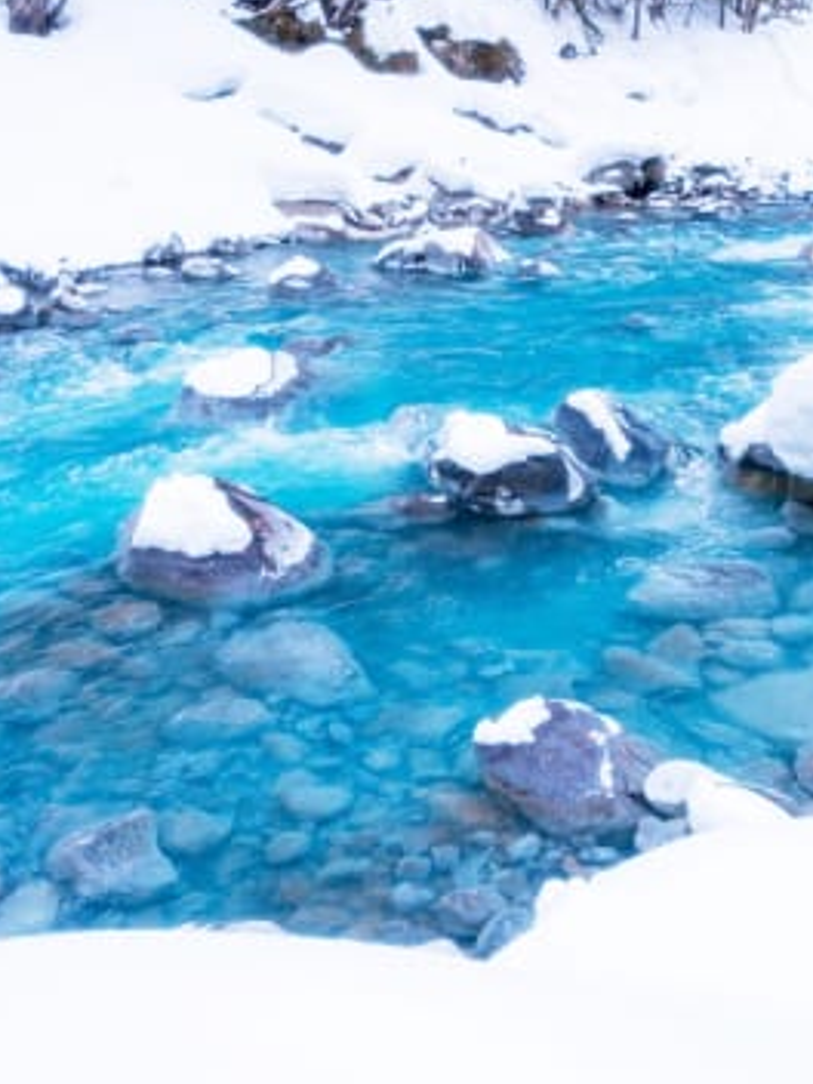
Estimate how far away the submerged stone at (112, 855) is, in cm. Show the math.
Endpoints: (49, 874), (160, 836)
True span ≈ 25.3 cm
Apparent span = √((160 − 49)² + (874 − 836)²) = 117 px
Focal length ≈ 1090 px
Depth = focal length × true span ÷ apparent span = 1090 × 25.3 ÷ 117 = 235.7 cm
